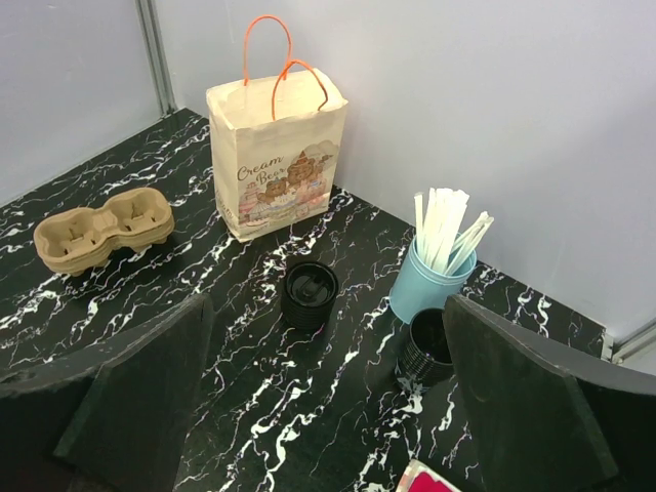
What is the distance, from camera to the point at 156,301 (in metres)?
0.687

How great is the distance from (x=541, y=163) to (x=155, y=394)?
0.694 meters

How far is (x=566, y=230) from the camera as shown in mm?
700

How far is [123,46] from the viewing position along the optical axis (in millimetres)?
889

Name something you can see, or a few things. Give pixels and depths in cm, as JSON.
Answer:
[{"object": "brown cardboard cup carrier", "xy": [105, 228], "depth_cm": 67.8}, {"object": "black lidded coffee cup", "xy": [310, 293], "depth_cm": 65.6}, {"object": "cream paper bag", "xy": [275, 155], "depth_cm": 66.2}, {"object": "blue cup", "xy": [433, 278], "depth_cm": 61.4}]

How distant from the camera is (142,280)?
2.331ft

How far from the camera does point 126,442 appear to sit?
87 mm

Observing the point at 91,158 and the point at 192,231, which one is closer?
the point at 192,231

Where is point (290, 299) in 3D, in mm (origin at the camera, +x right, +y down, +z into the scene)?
(-65, 77, 629)

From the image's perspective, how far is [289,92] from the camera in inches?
25.99

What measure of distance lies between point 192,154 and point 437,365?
2.392ft

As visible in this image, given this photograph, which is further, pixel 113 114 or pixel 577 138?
pixel 113 114

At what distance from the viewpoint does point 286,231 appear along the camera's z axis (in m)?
0.826

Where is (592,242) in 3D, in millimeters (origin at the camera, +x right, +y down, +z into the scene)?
(451, -14, 688)

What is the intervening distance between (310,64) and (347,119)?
0.412 ft

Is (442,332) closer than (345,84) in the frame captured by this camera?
Yes

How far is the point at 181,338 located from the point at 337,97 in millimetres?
628

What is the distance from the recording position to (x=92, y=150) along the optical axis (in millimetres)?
908
